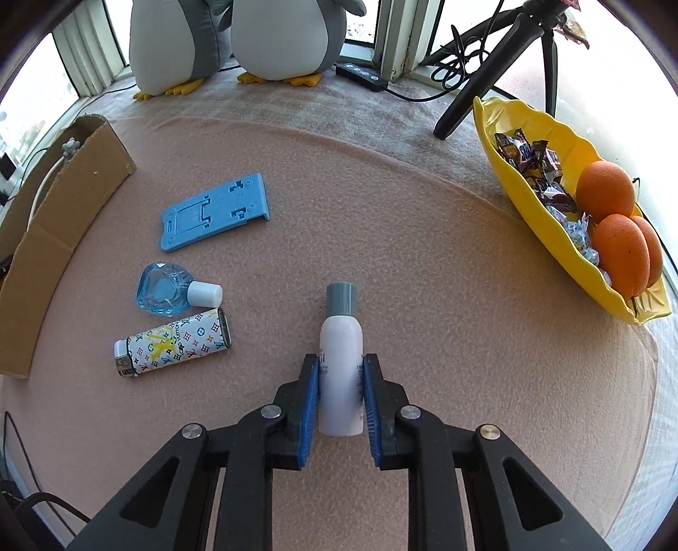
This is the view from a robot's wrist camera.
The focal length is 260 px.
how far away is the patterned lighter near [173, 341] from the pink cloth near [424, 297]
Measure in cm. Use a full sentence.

The direct distance between the pink cloth near [424, 297] and the patterned lighter near [173, 341] works out to 14.2 cm.

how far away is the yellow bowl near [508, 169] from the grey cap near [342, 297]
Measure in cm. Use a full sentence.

The direct distance between the grey cap near [342, 297] and the yellow bowl near [508, 169] works out to 12.7 cm.

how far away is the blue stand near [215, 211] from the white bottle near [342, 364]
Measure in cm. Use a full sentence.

The direct distance between the white bottle near [342, 364] and the blue stand near [215, 211] works out to 12.4 cm.

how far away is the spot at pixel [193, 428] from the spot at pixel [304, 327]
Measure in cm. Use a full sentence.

The direct distance between the spot at pixel [304, 327] and the spot at pixel [193, 428] works out to 8.1 cm.

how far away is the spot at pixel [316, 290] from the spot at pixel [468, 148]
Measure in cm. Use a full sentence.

The direct distance between the spot at pixel [468, 148] and the spot at pixel [316, 290] works out to 19.4 cm.

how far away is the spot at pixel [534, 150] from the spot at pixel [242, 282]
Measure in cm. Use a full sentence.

The direct distance between the spot at pixel [242, 282] and the spot at pixel [534, 150] works out to 24.8 cm.

